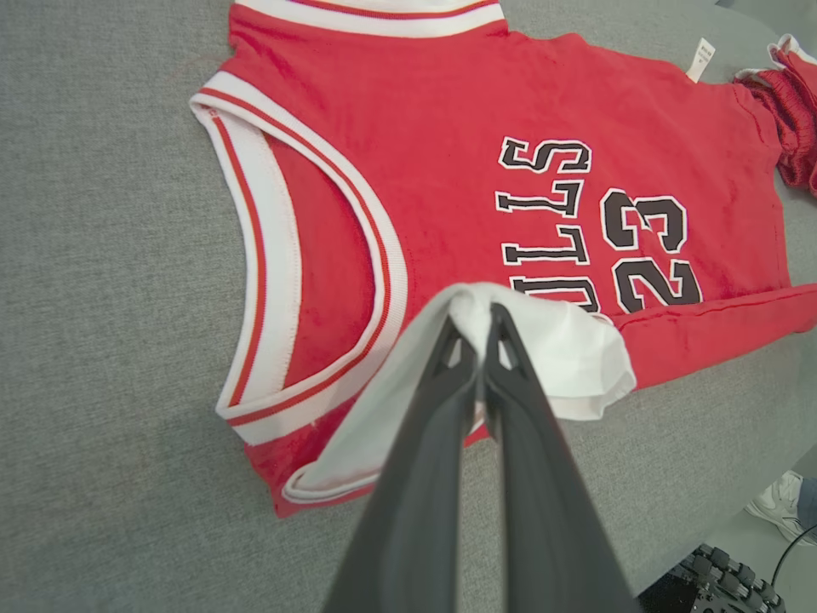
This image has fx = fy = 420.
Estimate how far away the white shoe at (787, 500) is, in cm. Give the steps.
Actual size ≈ 9.4 cm
Opposite edges: (772, 522), (802, 480)
Size in pixels = √((802 - 772)² + (522 - 480)²) = 52 px
Depth = focal length × actual size / size in pixels = 420 × 9.4 / 52 = 75.9 cm
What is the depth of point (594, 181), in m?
0.27
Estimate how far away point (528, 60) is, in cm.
27.2
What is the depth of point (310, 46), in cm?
21.3
